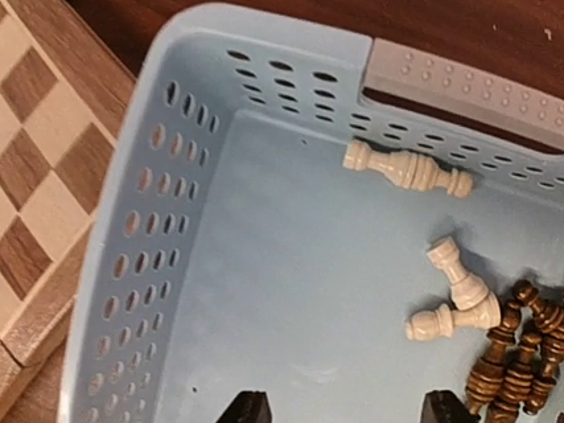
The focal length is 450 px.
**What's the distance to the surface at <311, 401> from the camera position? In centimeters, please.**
around 20.2 centimeters

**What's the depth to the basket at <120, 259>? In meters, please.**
around 0.144 meters

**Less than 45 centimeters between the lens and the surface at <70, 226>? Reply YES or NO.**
YES

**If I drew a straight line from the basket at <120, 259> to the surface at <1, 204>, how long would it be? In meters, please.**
around 0.103 meters

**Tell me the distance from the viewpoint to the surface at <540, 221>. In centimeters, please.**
around 19.1 centimeters

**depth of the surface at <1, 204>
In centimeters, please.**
around 19.7 centimeters

